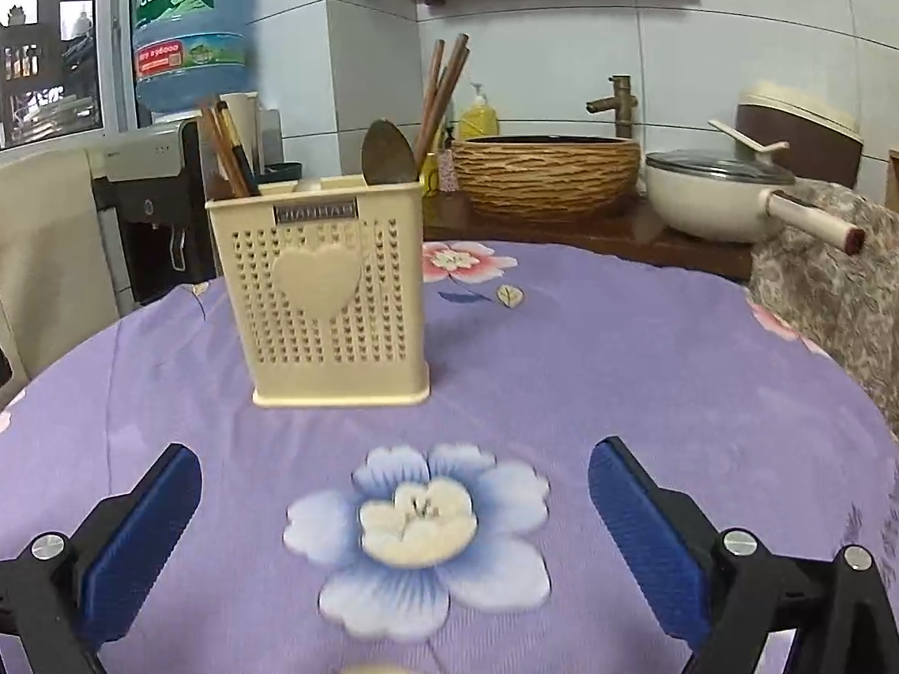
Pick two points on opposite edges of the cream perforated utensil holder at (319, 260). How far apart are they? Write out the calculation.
Real size ≈ 13.1 cm
Opposite edges: (229, 296), (422, 288)
Size in pixels = √((422 − 229)² + (296 − 288)²) = 193 px
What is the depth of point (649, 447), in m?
0.257
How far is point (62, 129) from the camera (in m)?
0.922
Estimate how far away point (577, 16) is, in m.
0.974
